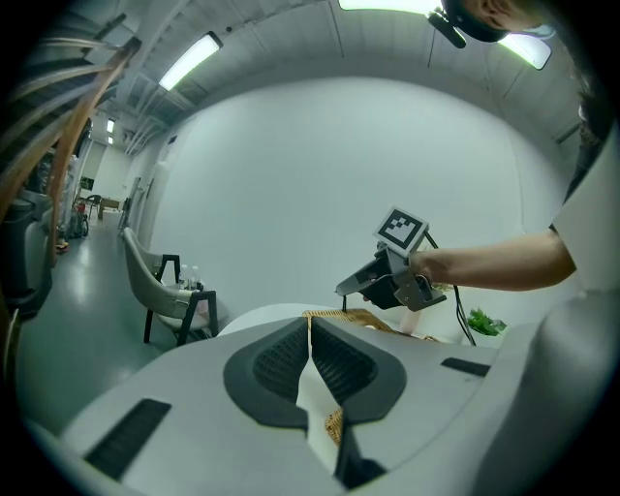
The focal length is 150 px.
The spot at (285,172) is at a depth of 30 inches.
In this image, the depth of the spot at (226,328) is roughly 10 inches.
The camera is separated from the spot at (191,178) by 43 inches.
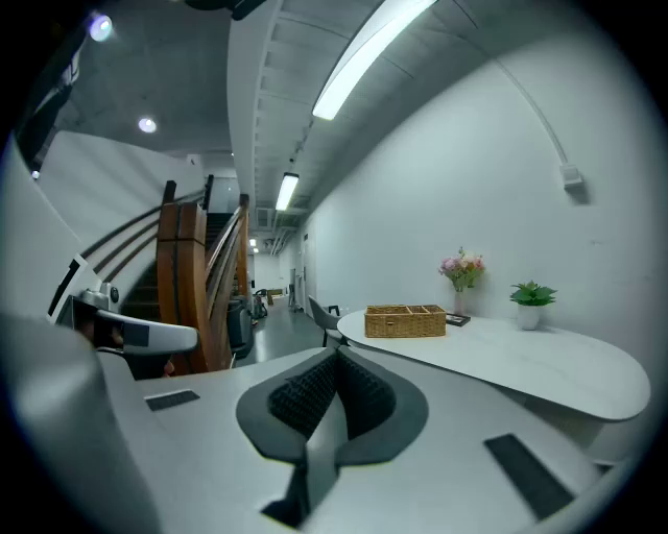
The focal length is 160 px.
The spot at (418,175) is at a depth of 38 inches.
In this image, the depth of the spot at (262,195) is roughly 121 inches.
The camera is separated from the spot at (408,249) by 43 inches.
